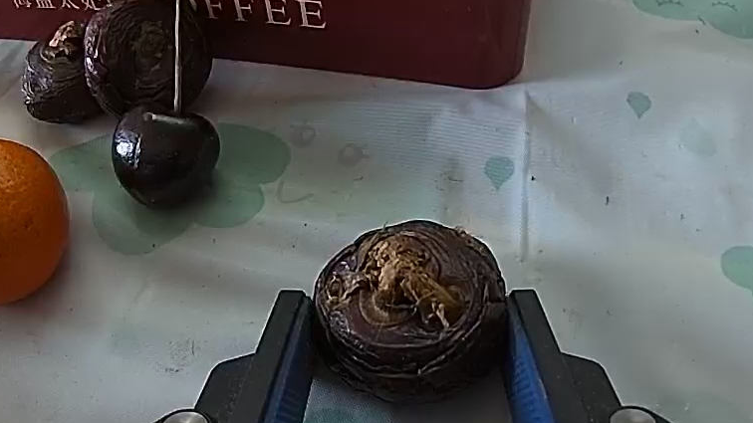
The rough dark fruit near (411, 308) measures 3.4 cm across.
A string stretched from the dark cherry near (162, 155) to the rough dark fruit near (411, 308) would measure 7.1 cm.
